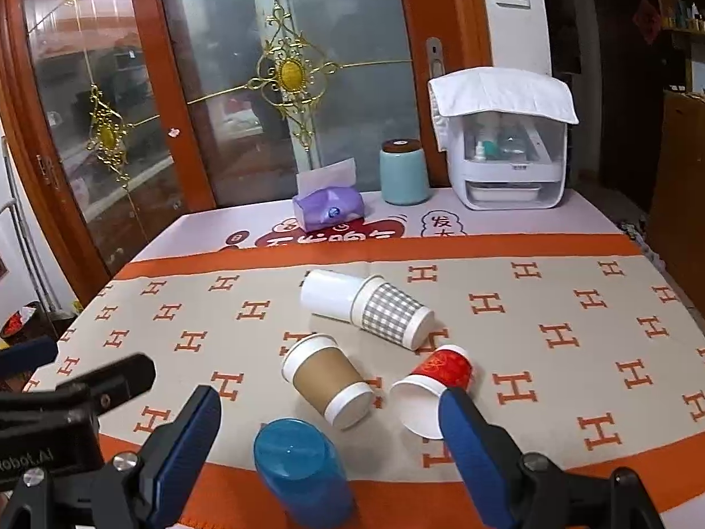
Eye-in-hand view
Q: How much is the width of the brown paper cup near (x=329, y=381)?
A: 5.9 centimetres.
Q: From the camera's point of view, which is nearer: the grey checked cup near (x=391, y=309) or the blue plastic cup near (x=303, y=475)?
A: The blue plastic cup.
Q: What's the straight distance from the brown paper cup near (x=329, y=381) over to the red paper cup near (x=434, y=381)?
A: 9.9 centimetres.
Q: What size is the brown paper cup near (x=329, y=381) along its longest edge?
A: 10.3 centimetres.
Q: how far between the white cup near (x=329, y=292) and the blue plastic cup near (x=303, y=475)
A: 27.3 centimetres.
